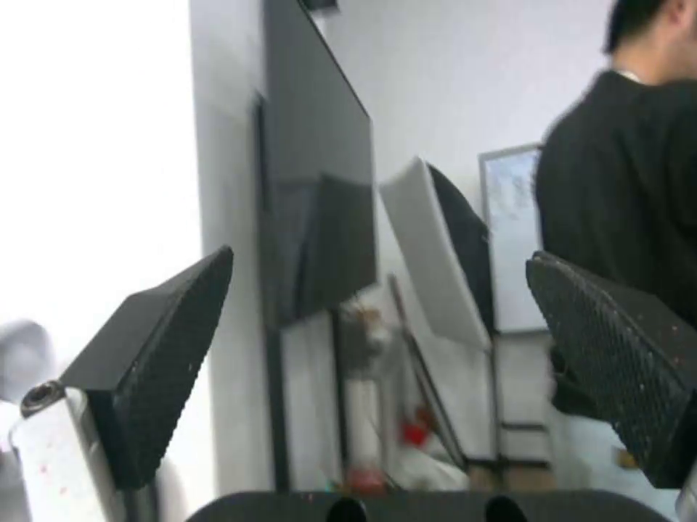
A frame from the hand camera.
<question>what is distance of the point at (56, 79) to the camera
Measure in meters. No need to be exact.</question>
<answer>Close to 0.69 m.</answer>
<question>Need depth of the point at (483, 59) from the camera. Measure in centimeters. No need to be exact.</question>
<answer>It's 216 cm away.</answer>
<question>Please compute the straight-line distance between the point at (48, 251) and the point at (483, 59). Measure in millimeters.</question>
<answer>Just about 2240 mm.</answer>
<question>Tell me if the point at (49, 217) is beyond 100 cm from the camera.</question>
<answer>No</answer>
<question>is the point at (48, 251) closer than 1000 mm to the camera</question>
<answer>Yes</answer>
